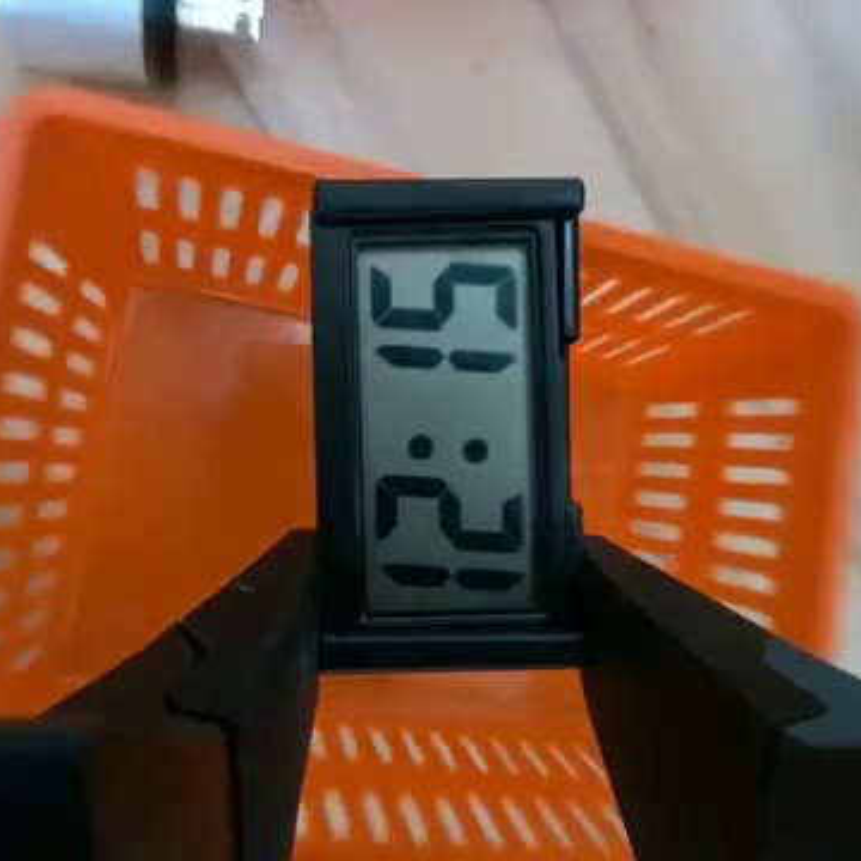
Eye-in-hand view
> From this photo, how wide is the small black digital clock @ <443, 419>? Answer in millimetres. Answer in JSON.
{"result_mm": 31}
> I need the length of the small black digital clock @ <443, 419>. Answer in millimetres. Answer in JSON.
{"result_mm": 60}
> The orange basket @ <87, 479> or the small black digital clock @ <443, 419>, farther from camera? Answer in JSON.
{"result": "orange basket"}
